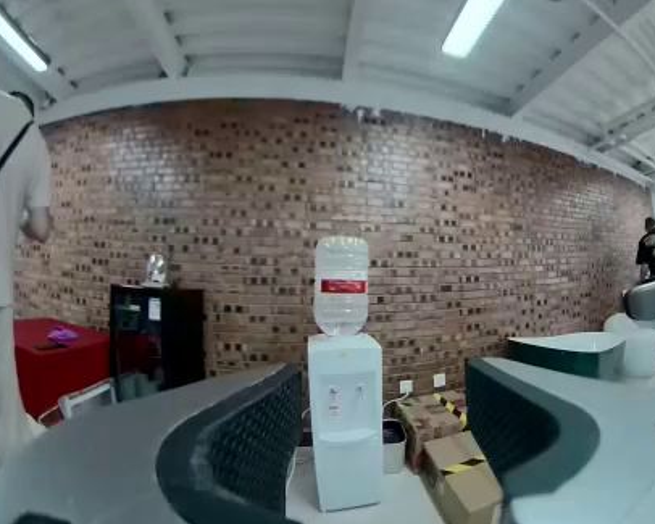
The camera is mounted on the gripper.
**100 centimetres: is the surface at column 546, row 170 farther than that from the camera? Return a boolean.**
true

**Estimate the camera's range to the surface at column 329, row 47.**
159 centimetres

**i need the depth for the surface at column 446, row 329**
158 centimetres

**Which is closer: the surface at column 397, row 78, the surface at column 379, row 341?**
the surface at column 379, row 341

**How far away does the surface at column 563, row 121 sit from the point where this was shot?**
177 centimetres

